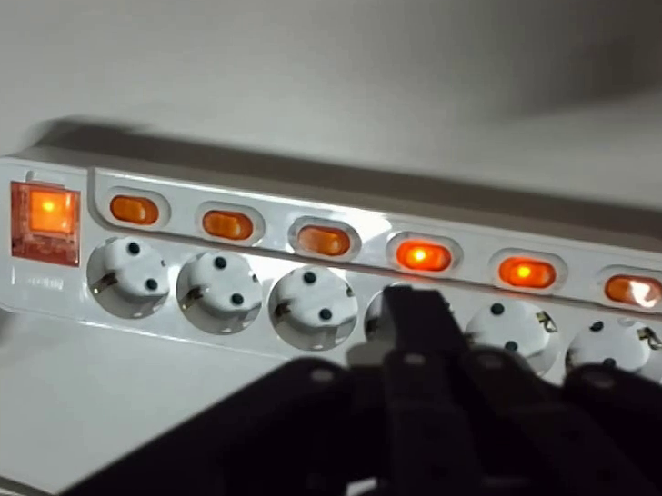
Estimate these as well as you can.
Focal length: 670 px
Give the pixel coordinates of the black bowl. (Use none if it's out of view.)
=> none
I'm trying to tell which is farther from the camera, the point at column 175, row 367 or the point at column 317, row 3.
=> Between the point at column 175, row 367 and the point at column 317, row 3, the more distant from the lens is the point at column 175, row 367.
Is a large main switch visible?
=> yes
